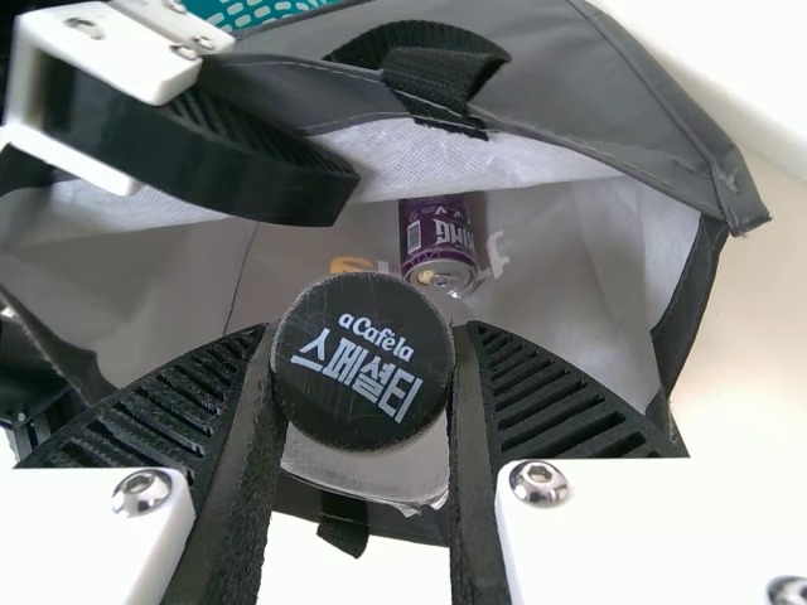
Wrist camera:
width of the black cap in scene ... 3.7 centimetres
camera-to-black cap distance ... 10.0 centimetres
